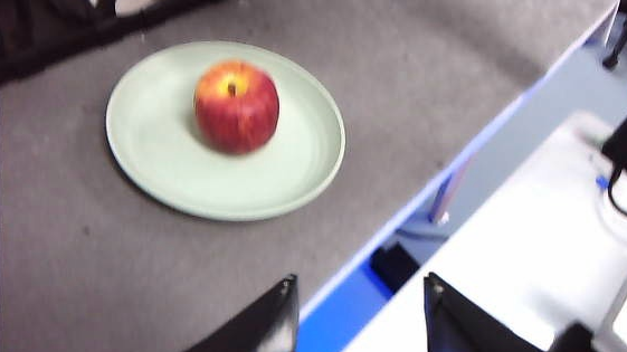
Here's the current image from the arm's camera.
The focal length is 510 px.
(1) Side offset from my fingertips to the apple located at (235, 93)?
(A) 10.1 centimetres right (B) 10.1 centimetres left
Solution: (B)
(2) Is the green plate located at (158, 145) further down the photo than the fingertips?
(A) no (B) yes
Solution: (A)
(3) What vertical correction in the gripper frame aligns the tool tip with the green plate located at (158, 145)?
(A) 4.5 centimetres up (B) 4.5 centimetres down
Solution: (B)
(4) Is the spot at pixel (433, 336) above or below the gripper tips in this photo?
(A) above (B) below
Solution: (B)
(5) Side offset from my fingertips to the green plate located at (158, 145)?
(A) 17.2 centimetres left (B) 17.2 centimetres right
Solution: (A)
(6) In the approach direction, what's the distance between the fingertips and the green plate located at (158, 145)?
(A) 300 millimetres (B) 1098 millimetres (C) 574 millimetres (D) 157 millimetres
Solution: (A)
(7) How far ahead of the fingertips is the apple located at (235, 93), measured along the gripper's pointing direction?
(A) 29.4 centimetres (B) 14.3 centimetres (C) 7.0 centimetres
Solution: (A)
